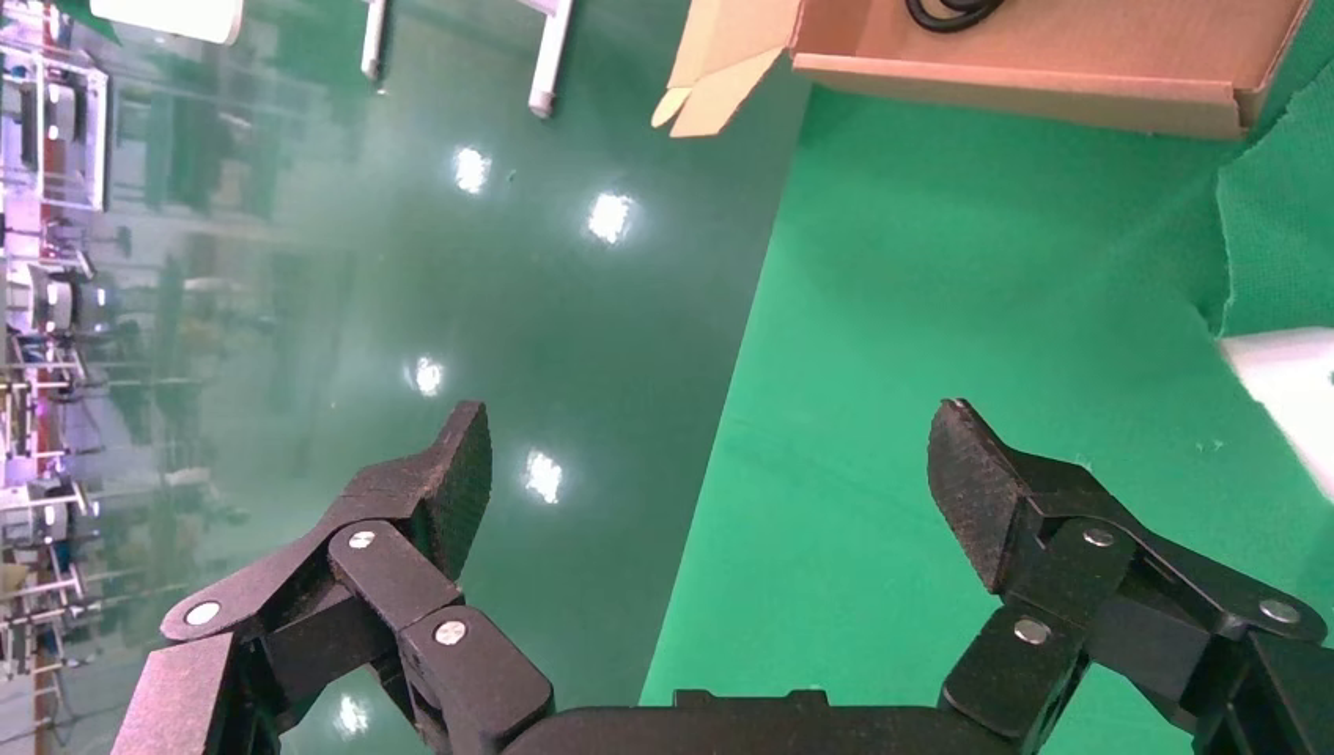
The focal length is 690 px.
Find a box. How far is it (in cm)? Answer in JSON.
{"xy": [1119, 87], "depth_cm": 23.4}
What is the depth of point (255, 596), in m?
0.10
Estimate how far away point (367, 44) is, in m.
1.96
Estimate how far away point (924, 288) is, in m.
0.33
